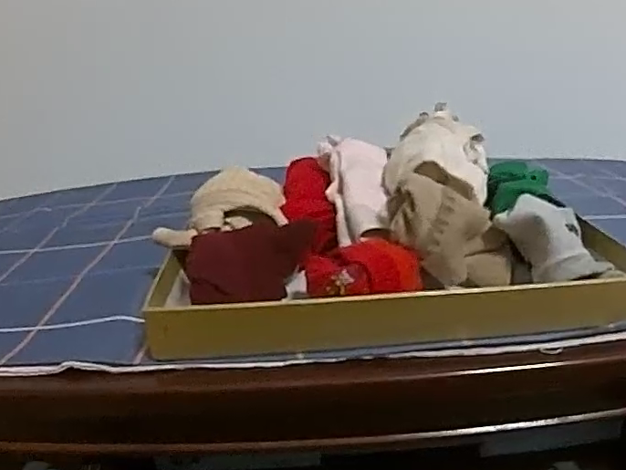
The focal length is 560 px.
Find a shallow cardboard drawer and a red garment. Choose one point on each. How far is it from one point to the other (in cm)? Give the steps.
Shallow cardboard drawer: at (459, 314), depth ≈ 28.0 cm
Red garment: at (372, 265), depth ≈ 30.4 cm
Offset across the image ≈ 5.0 cm
Depth offset = 30.4 - 28.0 = 2.4 cm
Distance = √(offset across the image² + depth offset²) = √(5.0² + 2.4²) = 5.5 cm
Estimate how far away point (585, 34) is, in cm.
69.3
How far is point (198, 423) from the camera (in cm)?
29.3
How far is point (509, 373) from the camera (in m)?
0.27
